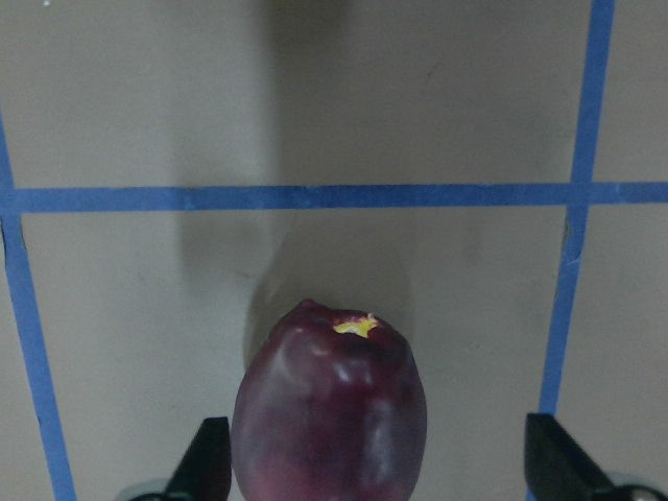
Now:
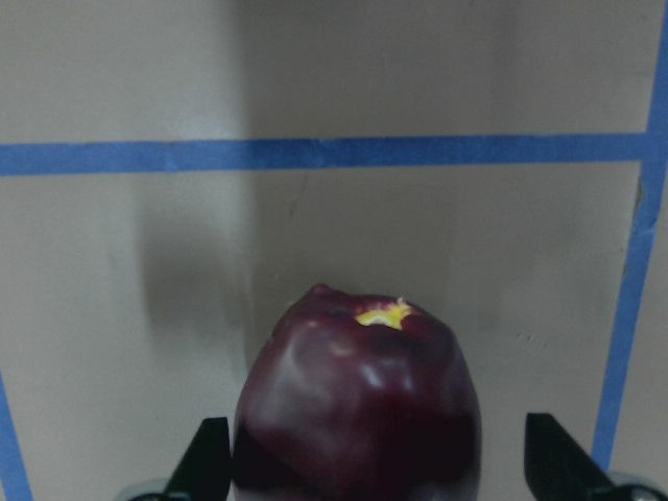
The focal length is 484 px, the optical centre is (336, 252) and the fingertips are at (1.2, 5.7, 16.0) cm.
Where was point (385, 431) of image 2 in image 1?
[351, 416]
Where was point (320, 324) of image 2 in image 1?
[305, 330]
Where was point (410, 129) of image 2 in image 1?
[379, 180]
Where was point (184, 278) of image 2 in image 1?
[198, 291]
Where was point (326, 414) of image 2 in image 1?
[305, 401]
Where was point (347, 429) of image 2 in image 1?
[321, 413]
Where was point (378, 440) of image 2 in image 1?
[345, 423]
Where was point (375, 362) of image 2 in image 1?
[345, 361]
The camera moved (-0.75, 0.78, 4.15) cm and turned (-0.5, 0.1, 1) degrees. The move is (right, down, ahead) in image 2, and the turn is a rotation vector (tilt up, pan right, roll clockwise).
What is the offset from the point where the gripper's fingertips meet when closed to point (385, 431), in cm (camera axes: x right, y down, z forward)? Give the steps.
In image 1: (351, 416)
Lens distortion: small
Without the rotation = (351, 416) rotated by (0.5, -0.1, -1) degrees = (353, 411)
Shift in x = 353 − 385 = -32 px
Pixels from centre = 353 − 336 = 17 px
Depth = (focal length × move right − pixels from centre × move ahead) / shift = (484 × (-0.75) − 17 × 4.15) / (-32) = (-363 − 70.55) / (-32) = -433.55 / (-32) = 13.5 cm
Right of the camera = (x − centre x) × depth / focal length = (385 − 336) × 13.5 / 484 = 1.4 cm
Down from the camera = (y − centre y) × depth / focal length = (431 − 252) × 13.5 / 484 = 5.0 cm
Offset = (right, down, depth) − fingertips = (1.4, 5.0, 13.5) − (1.2, 5.7, 16.0) = (0.2, -0.7, -2.5) cm
Between the fingers? yes
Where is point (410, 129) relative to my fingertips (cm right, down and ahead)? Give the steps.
In image 1: (379, 180)
Lens distortion: small
Without the rotation = (379, 180) rotated by (0.5, -0.1, -1) degrees = (377, 175)
Shift in y = 175 − 129 = 46 px
Pixels from centre = 175 − 252 = -77 px
Depth = (focal length × move down − pixels from centre × move ahead) / shift = (484 × 0.78 − (-77) × 4.15) / 46 = (377.52 − (-319.55)) / 46 = 697.07 / 46 = 15.2 cm
Right of the camera = (x − centre x) × depth / focal length = (410 − 336) × 15.2 / 484 = 2.3 cm
Down from the camera = (y − centre y) × depth / focal length = (129 − 252) × 15.2 / 484 = -3.9 cm
Offset = (right, down, depth) − fingertips = (2.3, -3.9, 15.2) − (1.2, 5.7, 16.0) = (1.1, -9.6, -0.8) cm
Between the fingers? no
